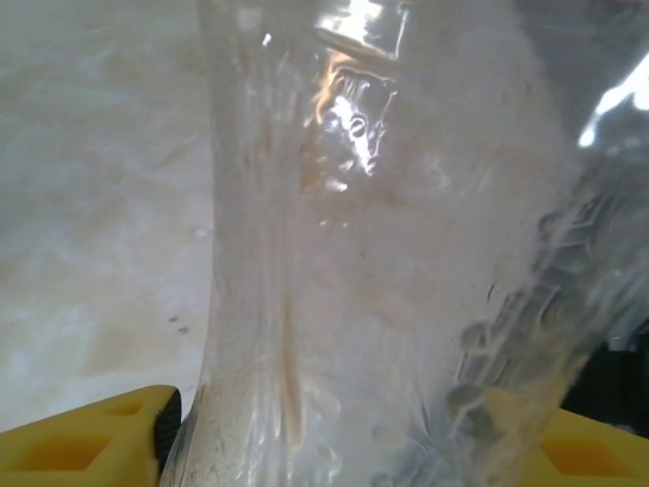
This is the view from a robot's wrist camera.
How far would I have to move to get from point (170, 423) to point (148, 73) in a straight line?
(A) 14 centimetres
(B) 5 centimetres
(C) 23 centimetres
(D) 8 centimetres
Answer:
C
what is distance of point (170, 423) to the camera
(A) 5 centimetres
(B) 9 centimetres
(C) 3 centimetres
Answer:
B
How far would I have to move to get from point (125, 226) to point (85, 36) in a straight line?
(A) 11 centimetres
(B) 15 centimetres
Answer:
A
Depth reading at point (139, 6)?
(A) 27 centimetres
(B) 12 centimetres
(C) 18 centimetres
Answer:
A
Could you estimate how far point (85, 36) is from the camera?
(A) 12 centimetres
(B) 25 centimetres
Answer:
B
